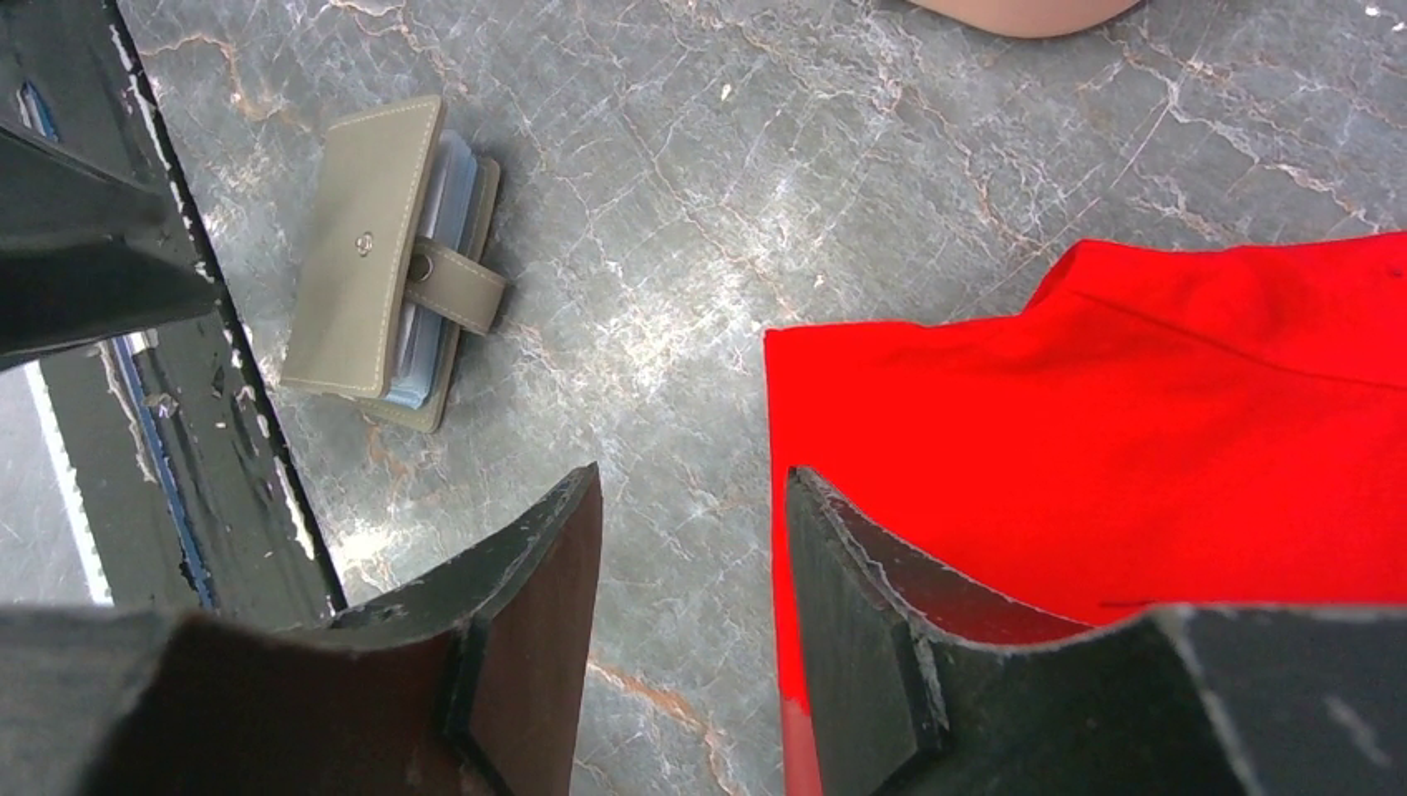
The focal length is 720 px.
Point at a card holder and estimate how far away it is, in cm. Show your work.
Pixel: (374, 266)
Edge pixels: (378, 415), (436, 97)
Size in the image = sqrt((436 - 378)^2 + (415 - 97)^2) = 323 px
Actual size ≈ 11.6 cm
Distance = focal length * actual size / size in the image = 720 * 11.6 / 323 = 25.9 cm
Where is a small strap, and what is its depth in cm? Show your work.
Pixel: (452, 286)
Edge pixels: (410, 264), (496, 307)
Size in the image = sqrt((496 - 410)^2 + (307 - 264)^2) = 96 px
Actual size ≈ 3.2 cm
Distance = focal length * actual size / size in the image = 720 * 3.2 / 96 = 24.0 cm
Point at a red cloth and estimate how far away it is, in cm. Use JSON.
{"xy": [1130, 446], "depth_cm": 17.7}
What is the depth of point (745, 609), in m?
0.223
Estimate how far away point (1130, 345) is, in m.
0.172
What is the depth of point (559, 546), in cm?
10.0
